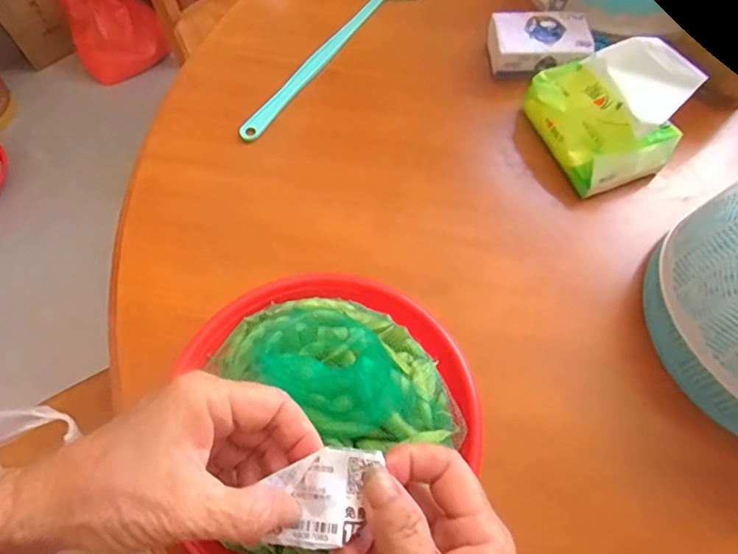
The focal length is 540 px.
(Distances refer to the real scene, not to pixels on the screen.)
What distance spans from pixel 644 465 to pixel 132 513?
0.43m

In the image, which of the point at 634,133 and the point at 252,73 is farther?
the point at 252,73

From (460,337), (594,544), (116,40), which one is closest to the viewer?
(594,544)

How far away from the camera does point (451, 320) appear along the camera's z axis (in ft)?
1.68

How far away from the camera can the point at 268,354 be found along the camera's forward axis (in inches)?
14.90

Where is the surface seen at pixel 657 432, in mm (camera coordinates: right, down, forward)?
(256, 139, 476)

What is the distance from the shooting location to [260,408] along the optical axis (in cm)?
24.7

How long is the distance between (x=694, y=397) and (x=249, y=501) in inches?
16.11

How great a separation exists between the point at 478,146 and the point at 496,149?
0.02 m

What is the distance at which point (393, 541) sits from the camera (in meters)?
0.22

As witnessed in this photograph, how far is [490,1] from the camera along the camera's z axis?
0.69 m

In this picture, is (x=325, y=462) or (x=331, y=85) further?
(x=331, y=85)

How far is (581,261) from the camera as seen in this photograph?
1.743 feet

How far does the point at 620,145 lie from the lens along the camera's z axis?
0.53 meters

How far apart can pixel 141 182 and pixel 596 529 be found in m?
0.53

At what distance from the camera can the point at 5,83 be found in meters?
1.51

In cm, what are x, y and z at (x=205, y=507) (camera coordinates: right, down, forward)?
(-6.4, 9.0, 21.0)

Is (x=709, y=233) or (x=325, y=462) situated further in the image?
(x=709, y=233)

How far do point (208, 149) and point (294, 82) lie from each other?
0.13 meters

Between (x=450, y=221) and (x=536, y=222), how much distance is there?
0.288ft

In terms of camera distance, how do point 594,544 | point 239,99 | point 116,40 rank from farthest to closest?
1. point 116,40
2. point 239,99
3. point 594,544

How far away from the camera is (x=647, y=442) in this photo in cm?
47.4

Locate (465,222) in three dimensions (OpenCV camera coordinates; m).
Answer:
(0.099, -0.056, 0.550)
